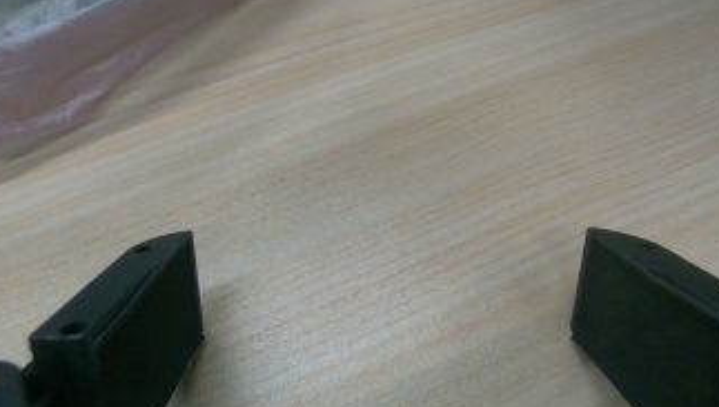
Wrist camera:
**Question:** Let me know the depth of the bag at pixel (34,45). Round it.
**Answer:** 11 centimeters

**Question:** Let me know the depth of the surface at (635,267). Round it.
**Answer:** 7 centimeters

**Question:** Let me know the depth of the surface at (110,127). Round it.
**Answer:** 13 centimeters

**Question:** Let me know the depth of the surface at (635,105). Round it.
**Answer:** 14 centimeters

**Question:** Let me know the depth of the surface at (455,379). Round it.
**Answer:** 10 centimeters

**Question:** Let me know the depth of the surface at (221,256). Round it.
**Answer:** 11 centimeters

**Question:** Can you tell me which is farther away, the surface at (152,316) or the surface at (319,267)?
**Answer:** the surface at (319,267)

